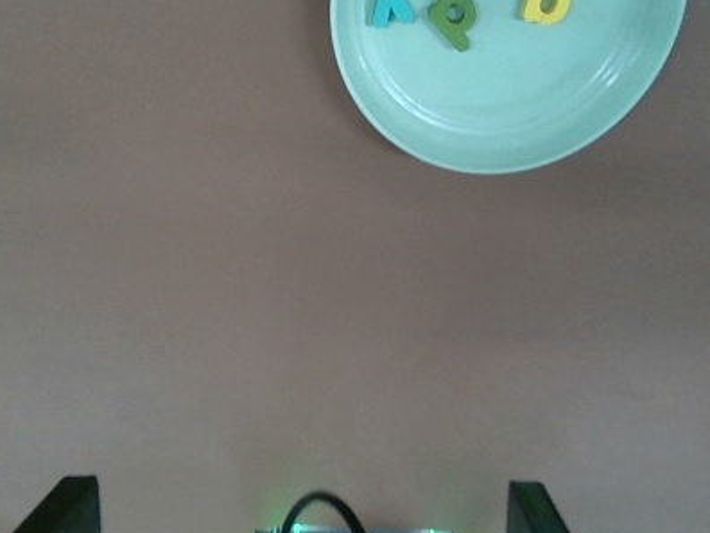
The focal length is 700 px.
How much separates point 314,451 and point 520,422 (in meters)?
0.18

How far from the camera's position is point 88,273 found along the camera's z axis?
0.50 metres

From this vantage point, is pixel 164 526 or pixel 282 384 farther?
pixel 164 526

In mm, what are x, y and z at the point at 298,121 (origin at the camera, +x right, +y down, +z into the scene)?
(-36, -92, 436)

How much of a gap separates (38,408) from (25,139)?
244 millimetres

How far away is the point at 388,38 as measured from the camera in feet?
1.31

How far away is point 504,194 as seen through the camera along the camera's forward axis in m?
0.47

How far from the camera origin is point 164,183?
457 millimetres

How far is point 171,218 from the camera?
1.550 feet

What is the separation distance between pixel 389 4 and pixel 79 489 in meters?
0.32

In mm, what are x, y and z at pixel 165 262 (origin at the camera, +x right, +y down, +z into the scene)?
(-135, -3, 494)

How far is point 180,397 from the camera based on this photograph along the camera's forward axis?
1.870 feet

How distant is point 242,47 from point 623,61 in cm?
22.7

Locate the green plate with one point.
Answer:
(497,113)

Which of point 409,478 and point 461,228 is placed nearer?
point 461,228

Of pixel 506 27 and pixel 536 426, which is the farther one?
pixel 536 426

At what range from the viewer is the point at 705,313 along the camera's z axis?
0.54 meters

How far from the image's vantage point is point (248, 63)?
1.356 feet
